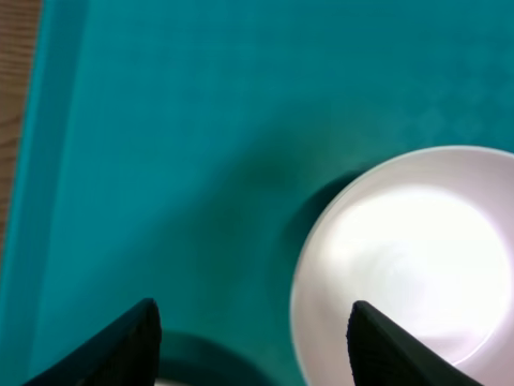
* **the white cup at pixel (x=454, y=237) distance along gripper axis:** 7.0 centimeters
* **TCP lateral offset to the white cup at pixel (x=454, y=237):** 9.6 centimeters to the right
